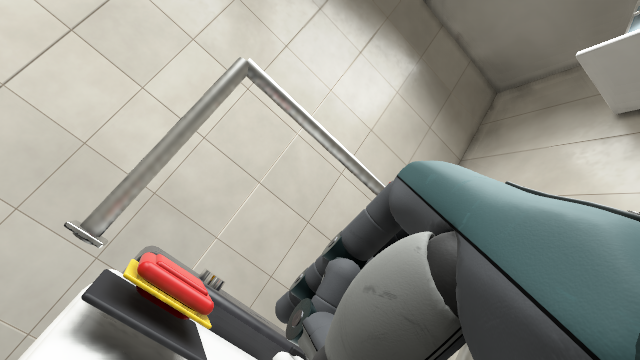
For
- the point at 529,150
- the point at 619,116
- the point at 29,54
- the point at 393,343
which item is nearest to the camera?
the point at 393,343

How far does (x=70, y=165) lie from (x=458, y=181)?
57.61 inches

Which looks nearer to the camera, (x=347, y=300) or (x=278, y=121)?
(x=347, y=300)

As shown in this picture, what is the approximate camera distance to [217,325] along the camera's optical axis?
53.1cm

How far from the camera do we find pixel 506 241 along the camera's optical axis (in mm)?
67

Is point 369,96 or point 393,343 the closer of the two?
point 393,343

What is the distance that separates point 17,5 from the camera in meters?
1.186

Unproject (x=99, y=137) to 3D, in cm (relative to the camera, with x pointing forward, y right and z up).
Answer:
(126.3, -82.5, 15.9)

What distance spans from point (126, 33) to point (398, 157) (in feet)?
4.544

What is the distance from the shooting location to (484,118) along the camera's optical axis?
2184mm

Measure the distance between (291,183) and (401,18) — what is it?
46.60 inches

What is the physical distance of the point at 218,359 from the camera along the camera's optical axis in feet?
1.362

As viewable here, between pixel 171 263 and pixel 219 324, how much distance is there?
262 mm

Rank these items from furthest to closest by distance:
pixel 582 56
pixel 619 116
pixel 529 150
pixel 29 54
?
pixel 529 150 → pixel 619 116 → pixel 582 56 → pixel 29 54

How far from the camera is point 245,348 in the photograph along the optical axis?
54.7cm

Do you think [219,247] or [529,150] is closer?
[219,247]

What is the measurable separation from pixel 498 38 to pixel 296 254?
1.681 m

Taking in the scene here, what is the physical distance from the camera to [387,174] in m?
1.823

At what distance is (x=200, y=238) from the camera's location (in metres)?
1.389

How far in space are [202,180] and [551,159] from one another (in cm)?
155.8

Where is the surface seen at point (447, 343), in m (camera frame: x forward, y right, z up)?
(0.079, 0.030, -0.038)

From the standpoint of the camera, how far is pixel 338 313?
93 millimetres

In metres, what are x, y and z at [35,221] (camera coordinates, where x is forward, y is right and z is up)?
(1.163, -0.980, -0.143)
